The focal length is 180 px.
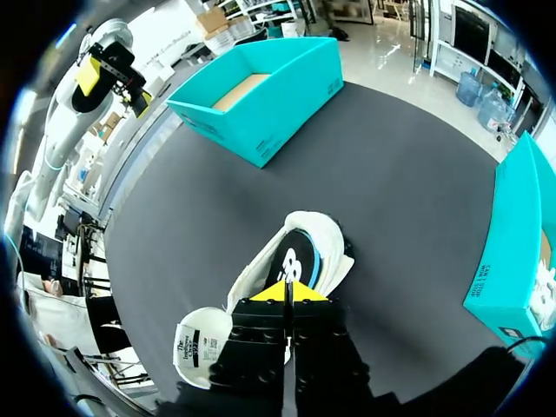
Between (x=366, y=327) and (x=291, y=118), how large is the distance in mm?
359

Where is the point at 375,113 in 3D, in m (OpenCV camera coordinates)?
(0.177, -0.208, 0.306)

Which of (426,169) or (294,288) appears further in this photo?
(426,169)

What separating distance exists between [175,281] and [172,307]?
59 millimetres

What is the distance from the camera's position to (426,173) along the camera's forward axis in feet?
0.783

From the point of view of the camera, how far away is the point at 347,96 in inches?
13.46

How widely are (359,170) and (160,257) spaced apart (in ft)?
1.481

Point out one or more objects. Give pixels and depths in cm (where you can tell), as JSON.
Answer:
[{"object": "printed label", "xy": [201, 348]}, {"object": "shoe", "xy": [323, 252], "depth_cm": 15.3}, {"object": "dark blue insole", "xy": [297, 257], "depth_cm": 16.5}]

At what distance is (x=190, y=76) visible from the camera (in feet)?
2.835

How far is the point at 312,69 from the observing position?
25.6cm

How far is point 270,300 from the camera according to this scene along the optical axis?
8.9 cm

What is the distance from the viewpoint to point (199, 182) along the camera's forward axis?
1.221 ft

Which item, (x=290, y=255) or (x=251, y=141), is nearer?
(x=290, y=255)

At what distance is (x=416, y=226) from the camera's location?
0.723 ft

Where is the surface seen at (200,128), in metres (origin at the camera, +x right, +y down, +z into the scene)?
(-0.219, -0.209, 0.372)

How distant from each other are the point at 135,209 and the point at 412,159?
75.9 centimetres

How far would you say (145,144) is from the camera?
73.4cm

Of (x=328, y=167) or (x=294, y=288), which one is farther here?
(x=328, y=167)
